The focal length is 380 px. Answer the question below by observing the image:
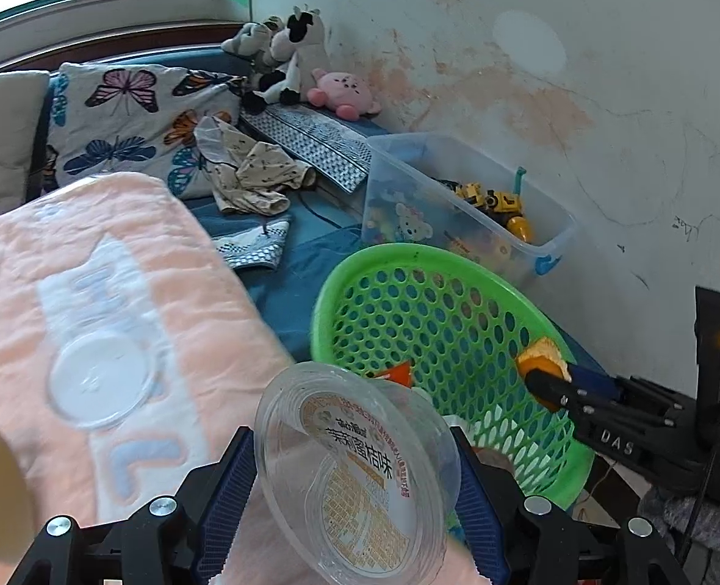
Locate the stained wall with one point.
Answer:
(653, 106)

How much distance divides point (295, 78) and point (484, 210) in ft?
2.382

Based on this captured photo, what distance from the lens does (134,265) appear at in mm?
279

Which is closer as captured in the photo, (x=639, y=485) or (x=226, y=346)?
(x=226, y=346)

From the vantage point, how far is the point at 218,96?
3.174ft

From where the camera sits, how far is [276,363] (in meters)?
0.244

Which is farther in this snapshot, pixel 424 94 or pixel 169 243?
pixel 424 94

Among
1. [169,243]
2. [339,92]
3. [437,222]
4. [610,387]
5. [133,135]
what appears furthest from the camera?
[339,92]

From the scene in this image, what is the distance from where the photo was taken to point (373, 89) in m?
1.042

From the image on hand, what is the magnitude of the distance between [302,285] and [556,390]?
0.589 metres

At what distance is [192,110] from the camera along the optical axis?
91.4 centimetres

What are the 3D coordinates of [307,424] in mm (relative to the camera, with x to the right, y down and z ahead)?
(-18, 46, 126)

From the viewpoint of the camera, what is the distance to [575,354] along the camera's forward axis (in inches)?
31.52

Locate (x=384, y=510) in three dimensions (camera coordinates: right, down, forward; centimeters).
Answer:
(0.8, 6.9, 10.5)

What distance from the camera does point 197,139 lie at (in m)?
0.889

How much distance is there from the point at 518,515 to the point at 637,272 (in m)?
0.872

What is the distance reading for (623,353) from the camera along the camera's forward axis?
0.760m
